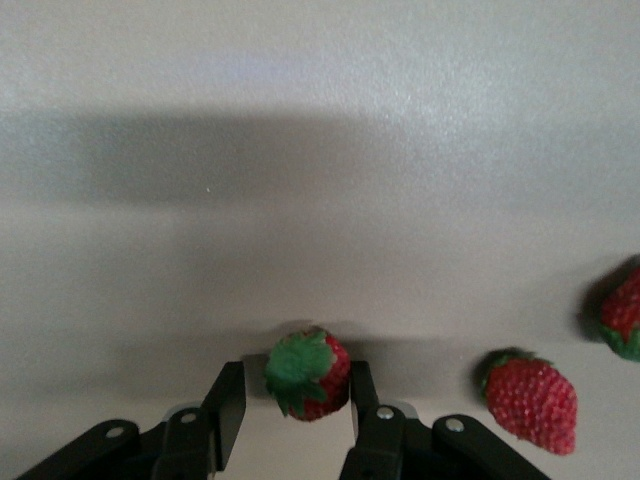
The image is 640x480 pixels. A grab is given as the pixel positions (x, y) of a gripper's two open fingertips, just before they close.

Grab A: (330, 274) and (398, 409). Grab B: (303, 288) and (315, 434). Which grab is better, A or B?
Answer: B

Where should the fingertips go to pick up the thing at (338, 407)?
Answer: [[240, 362], [376, 369]]

